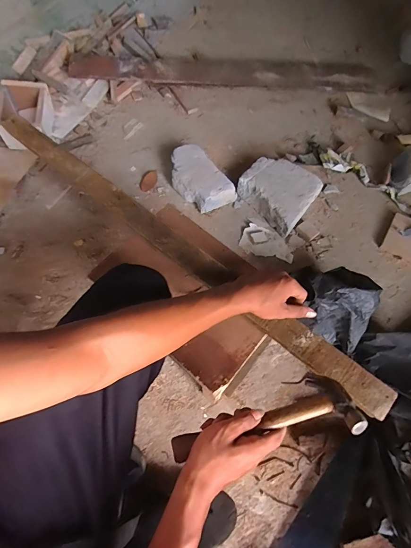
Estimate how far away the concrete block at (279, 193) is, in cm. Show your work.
Opposite edges: (246, 169), (305, 213)
Real span across the view ≈ 20.5 cm
Apparent span = sqrt((305 - 246)^2 + (213 - 169)^2) = 74 px
Focal length ≈ 320 px
Distance = focal length * real span / apparent span = 320 * 20.5 / 74 = 88.6 cm
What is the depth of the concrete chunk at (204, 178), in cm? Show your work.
Opposite edges: (174, 148), (225, 205)
Real span across the view ≈ 22.0 cm
Apparent span = sqrt((225 - 174)^2 + (205 - 148)^2) = 76 px
Distance = focal length * real span / apparent span = 320 * 22.0 / 76 = 92.6 cm
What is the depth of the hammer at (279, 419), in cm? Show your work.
Opposite edges: (170, 443), (361, 413)
Real span across the view ≈ 26.1 cm
Apparent span = sqrt((361 - 170)^2 + (443 - 413)^2) = 193 px
Distance = focal length * real span / apparent span = 320 * 26.1 / 193 = 43.3 cm
